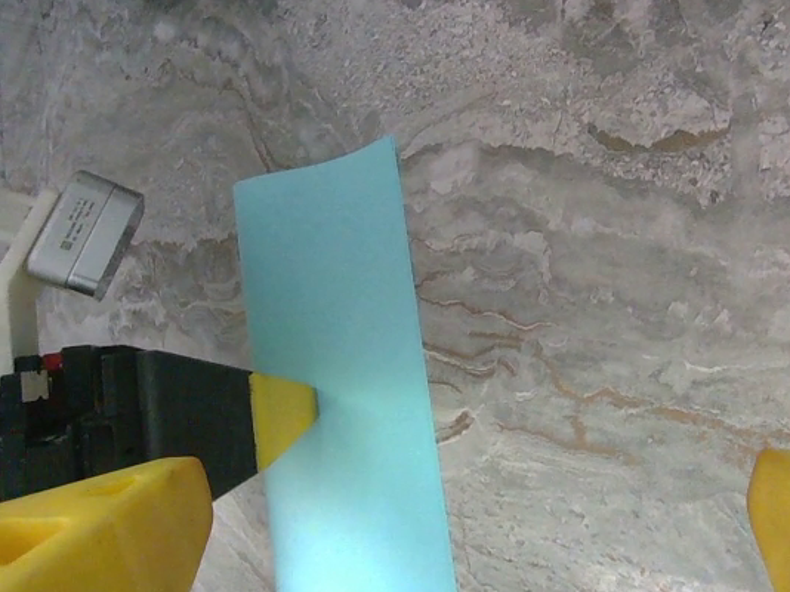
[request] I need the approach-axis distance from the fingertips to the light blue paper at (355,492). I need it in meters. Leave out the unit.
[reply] 0.109
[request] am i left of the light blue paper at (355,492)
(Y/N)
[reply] N
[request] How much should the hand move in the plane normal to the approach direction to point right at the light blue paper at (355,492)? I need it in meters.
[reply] 0.050 left, then 0.118 down
